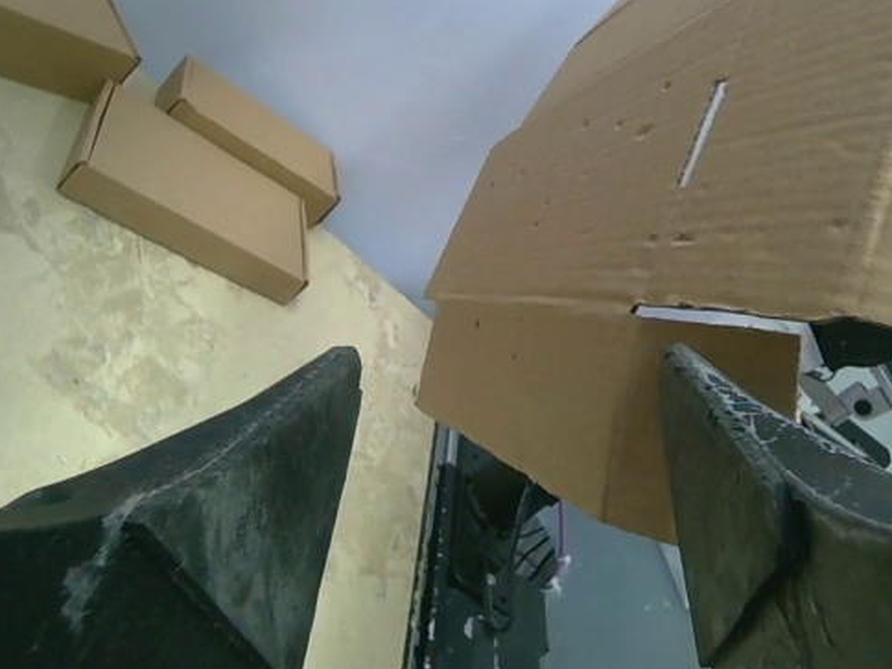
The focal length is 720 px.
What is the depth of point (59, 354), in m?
0.43
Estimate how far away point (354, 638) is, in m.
0.46
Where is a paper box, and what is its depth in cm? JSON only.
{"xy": [32, 13], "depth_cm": 52.8}
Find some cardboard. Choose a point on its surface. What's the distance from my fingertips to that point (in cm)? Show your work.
Where the fingertips would meet: pixel (507, 361), depth ≈ 14.8 cm
Cardboard: pixel (196, 96), depth ≈ 66.2 cm
Ahead = object depth - fingertip depth = 66.2 - 14.8 = 51.4 cm
Right of the fingertips ≈ -31.9 cm
Down from the fingertips ≈ -15.8 cm
Total distance = √(ahead² + right² + down²) = √(51.4² + (-31.9)² + (-15.8)²) = 62.5 cm
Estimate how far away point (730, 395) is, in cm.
11.3
